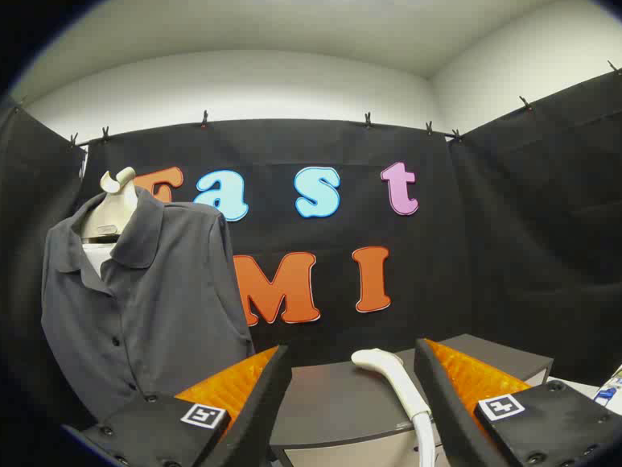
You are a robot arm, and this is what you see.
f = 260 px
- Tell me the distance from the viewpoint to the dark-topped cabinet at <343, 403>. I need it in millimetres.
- around 380 millimetres
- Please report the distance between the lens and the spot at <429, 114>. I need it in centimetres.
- around 176.0 centimetres
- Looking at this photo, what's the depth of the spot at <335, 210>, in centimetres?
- around 114.9 centimetres
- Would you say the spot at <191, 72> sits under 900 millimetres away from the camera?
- nope
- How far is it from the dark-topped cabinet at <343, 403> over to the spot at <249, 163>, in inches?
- around 42.5 inches
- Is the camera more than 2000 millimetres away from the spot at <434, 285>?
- nope
